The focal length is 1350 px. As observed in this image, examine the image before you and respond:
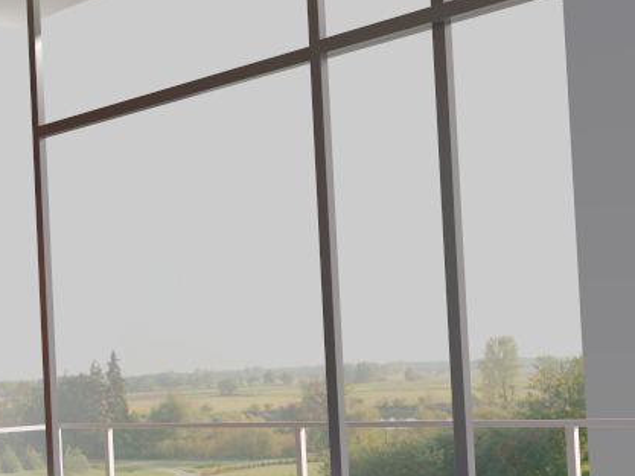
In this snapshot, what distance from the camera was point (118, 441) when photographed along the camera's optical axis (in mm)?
23009

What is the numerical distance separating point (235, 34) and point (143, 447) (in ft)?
24.4

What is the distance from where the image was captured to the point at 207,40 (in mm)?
23923

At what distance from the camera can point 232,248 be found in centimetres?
2359

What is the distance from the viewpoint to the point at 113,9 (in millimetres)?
23762

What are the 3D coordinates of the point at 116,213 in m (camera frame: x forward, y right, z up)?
(23.41, -3.50, 0.43)

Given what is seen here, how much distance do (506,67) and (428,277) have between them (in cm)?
398

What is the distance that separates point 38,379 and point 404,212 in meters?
7.03

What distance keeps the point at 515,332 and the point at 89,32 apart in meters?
9.14

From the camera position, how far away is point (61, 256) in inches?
914

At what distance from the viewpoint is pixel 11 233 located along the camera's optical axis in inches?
911

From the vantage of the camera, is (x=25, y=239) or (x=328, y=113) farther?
(x=25, y=239)

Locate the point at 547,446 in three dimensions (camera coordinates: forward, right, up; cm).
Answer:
(2392, 402, -367)

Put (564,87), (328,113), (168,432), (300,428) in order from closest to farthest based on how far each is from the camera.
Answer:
(328,113)
(300,428)
(168,432)
(564,87)

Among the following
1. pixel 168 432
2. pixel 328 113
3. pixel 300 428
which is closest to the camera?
pixel 328 113

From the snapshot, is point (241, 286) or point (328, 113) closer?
point (328, 113)

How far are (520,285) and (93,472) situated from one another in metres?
8.15

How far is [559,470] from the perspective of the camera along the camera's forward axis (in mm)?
23895

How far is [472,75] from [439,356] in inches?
197

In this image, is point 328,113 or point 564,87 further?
point 564,87

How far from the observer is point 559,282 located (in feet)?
79.5

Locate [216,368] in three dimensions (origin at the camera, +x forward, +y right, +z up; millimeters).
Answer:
(23341, -1744, -2275)

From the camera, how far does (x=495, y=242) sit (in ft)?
79.3
